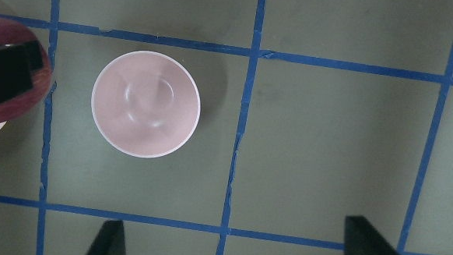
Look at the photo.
need to line the fingers up with the pale-pink plate at (145, 99), which way, left or right?
left

For alignment with the pale-pink plate at (145, 99), how much vertical motion in the tool frame does the gripper need? I need it in metres.
up by 0.024 m

Robot self-check: advance 0.7 m in gripper direction; still short of the pale-pink plate at (145, 99)?
no

